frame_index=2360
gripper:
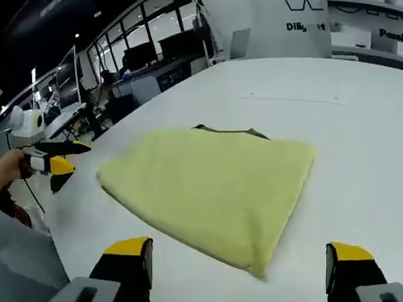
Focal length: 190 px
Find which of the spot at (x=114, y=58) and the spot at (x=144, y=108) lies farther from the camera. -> the spot at (x=114, y=58)
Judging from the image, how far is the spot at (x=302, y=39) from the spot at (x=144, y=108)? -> roughly 2.328 meters
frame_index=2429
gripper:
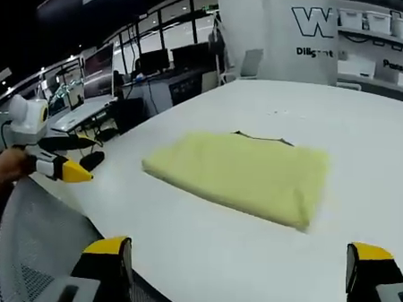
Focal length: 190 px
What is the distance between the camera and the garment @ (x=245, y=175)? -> roughly 0.338 meters
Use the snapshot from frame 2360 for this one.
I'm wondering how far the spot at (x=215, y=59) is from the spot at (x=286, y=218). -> roughly 2.611 meters
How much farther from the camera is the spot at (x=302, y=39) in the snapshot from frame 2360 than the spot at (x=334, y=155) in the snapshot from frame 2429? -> 1.569 meters
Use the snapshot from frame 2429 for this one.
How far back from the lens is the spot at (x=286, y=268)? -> roughly 0.174 meters
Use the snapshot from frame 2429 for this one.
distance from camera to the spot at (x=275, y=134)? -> roughly 0.461 meters
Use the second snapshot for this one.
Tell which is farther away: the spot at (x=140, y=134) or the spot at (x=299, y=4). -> the spot at (x=299, y=4)
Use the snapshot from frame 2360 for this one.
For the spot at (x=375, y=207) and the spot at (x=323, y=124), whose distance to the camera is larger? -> the spot at (x=323, y=124)
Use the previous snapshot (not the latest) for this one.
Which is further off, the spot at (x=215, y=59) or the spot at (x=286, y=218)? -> the spot at (x=215, y=59)
